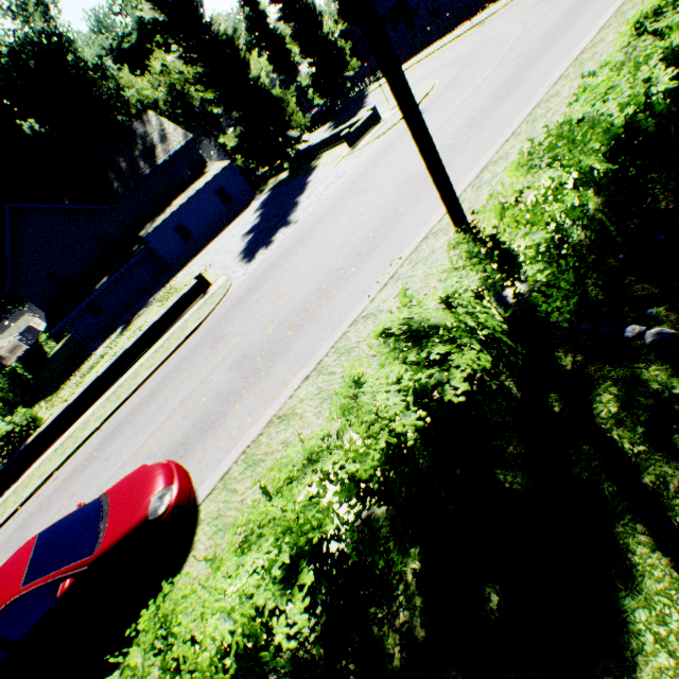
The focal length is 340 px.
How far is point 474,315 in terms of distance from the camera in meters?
3.16

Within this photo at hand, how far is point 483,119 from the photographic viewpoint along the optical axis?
36.7ft

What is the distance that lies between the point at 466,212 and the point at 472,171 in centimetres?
233

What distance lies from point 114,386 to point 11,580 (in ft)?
38.0

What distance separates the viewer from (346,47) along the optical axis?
38.4 metres

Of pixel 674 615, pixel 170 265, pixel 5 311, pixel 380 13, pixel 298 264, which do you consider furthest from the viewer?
pixel 5 311

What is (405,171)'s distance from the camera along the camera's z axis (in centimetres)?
1216

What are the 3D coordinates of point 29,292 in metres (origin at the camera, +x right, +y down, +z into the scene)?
(-26.12, -3.97, 28.58)

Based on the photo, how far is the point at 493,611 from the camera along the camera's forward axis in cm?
300

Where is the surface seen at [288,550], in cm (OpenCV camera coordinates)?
(-38, 154, 248)

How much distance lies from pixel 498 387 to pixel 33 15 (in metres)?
53.8

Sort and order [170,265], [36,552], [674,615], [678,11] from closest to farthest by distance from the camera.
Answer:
[674,615] → [678,11] → [36,552] → [170,265]

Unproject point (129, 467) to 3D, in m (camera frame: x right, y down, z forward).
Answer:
(-5.63, 3.43, 9.12)

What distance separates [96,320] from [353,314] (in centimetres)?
3303

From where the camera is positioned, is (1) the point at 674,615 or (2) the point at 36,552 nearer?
(1) the point at 674,615

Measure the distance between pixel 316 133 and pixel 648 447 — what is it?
43.1m

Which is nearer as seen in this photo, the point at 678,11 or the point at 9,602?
the point at 678,11

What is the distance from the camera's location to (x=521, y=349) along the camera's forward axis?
3.85m

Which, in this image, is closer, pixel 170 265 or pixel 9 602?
pixel 9 602

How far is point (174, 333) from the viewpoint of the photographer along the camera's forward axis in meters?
15.3

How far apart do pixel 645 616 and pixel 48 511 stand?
14.0 m

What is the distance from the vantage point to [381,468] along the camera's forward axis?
8.95 ft

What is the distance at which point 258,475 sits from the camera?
5805 mm
